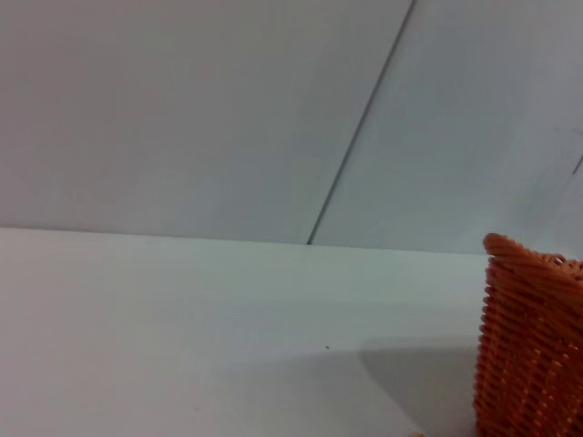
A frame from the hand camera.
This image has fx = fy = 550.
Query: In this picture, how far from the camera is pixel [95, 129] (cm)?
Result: Approximately 33.4 cm
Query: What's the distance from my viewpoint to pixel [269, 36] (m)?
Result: Approximately 0.351 m
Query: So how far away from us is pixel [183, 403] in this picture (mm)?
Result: Approximately 267 mm
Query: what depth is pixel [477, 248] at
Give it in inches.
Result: Approximately 24.3 in
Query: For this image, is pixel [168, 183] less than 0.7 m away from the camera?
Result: Yes
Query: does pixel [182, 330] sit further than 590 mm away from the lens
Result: No
